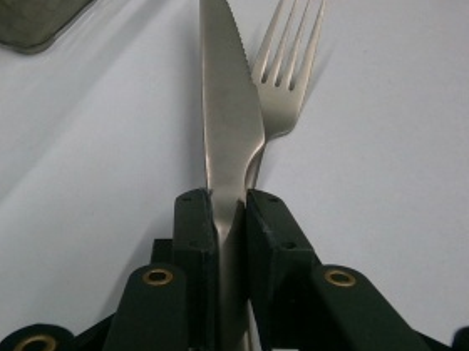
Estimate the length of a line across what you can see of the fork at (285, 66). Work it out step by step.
True span ~ 2.5 cm
Edge pixels: (255, 60), (311, 72)
Span in the image = sqrt((311 - 255)**2 + (72 - 60)**2) = 57 px
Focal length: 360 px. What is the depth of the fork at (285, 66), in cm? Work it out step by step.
Depth = focal length * true span / span in the image = 360 * 2.5 / 57 = 15.8 cm
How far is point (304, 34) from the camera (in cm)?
17.3
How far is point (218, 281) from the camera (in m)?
0.081
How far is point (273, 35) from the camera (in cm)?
17.0
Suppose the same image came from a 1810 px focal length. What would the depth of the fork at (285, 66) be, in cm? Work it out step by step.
Depth = focal length * true span / span in the image = 1810 * 2.5 / 57 = 79.4 cm
